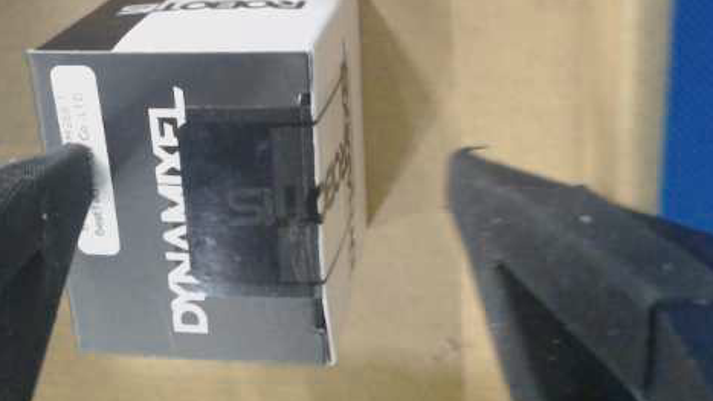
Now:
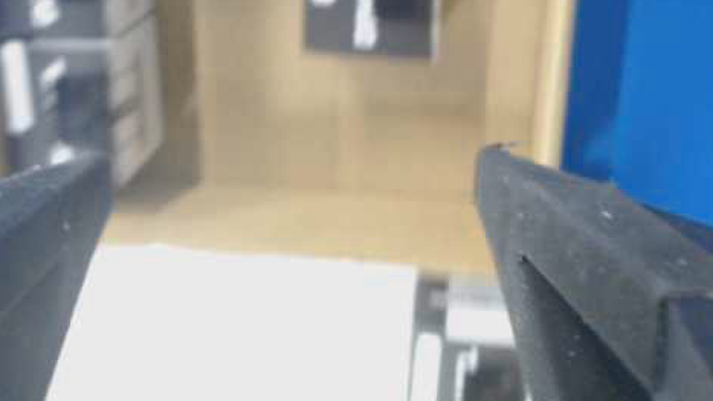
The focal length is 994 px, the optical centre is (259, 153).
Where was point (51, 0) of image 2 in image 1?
out of view
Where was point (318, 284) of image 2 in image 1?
out of view
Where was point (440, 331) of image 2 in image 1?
out of view
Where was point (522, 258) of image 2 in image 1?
on the gripper
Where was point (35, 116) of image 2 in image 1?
out of view
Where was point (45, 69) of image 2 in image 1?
out of view
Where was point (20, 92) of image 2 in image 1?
out of view
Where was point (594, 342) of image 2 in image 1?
on the gripper
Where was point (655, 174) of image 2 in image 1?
out of view
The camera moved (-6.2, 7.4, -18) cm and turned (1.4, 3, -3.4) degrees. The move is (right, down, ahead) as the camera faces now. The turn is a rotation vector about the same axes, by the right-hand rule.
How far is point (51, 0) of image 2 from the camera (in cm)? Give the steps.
Same point in image 1: out of view, so can't triangulate
Estimated depth ~ 37.7 cm
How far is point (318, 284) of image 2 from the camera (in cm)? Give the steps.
Same point in image 1: out of view, so can't triangulate
Estimated depth ~ 45.5 cm
